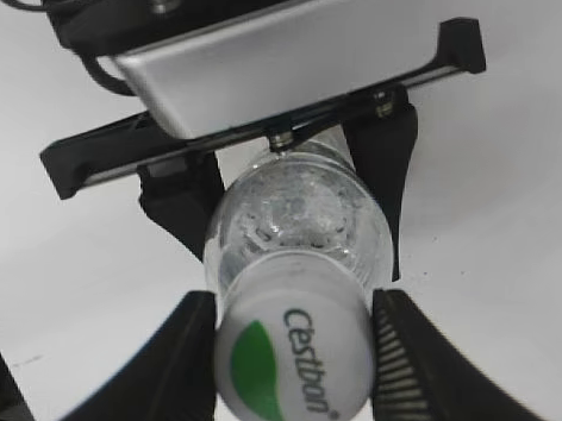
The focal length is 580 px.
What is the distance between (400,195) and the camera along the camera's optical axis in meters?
0.21

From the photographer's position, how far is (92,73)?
211mm

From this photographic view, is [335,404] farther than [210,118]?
No

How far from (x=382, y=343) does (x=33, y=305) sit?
254mm

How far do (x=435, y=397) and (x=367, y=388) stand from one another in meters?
0.03

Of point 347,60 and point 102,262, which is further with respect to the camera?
point 102,262

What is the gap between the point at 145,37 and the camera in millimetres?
120

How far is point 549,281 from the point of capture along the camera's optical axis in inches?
10.77

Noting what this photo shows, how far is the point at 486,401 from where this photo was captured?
3.07 inches

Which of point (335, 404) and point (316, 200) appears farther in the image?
point (316, 200)

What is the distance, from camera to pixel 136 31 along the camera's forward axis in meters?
0.12

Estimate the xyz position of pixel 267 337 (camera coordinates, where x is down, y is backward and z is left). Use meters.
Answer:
(0.023, -0.104, 0.002)

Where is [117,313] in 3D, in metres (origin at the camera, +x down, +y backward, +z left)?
(0.053, -0.306, 0.084)

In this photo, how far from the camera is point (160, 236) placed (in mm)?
298

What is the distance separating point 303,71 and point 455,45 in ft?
0.33

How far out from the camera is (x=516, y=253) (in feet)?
0.90

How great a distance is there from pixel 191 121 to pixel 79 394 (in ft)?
0.78

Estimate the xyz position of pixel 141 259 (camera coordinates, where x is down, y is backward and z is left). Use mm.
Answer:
(25, -301, 71)

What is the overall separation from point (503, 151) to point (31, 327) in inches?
10.01

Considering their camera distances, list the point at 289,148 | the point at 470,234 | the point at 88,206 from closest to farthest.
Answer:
the point at 289,148
the point at 470,234
the point at 88,206

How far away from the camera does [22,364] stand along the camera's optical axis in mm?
317

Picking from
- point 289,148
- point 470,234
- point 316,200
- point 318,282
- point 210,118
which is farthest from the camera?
point 470,234
